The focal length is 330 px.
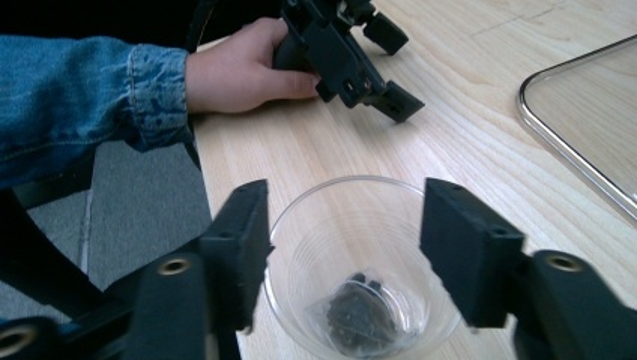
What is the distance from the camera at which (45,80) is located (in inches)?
9.31

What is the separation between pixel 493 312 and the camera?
0.244 ft

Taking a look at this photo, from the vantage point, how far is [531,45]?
30.3cm

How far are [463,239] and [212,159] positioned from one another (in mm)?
236

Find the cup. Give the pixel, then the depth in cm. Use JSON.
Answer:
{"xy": [361, 263], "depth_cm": 20.5}

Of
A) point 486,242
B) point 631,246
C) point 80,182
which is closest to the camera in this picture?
point 486,242

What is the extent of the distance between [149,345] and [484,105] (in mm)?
288

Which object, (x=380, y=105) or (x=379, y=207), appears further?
(x=380, y=105)

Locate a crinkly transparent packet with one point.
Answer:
(361, 315)

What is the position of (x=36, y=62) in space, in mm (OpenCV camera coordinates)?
(-208, -87, 240)

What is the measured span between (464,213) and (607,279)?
167 mm

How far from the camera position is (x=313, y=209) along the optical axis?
23.5cm

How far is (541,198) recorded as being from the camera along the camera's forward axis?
214 mm

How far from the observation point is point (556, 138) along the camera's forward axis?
23.6 centimetres

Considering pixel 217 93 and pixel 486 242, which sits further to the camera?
pixel 217 93

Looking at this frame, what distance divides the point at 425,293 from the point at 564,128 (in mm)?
170

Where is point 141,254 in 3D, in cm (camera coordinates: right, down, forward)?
(-54.6, 23.2, 100.8)

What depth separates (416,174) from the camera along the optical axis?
0.785 feet

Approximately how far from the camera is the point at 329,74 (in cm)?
22.8

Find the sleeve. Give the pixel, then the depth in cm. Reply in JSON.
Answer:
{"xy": [83, 96], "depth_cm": 25.1}
